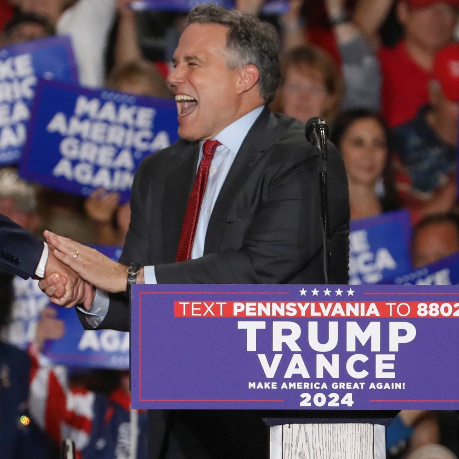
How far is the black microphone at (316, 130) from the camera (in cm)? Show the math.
Edge pixels: (314, 117), (314, 144)
Actual size parallel to the image plane ≈ 8.9 cm
Size in pixels = 144 − 117 = 27 px
Focal length ≈ 4340 px
Distance from the camera = focal length × actual size ÷ size in pixels = 4340 × 8.9 ÷ 27 = 1430.6 cm
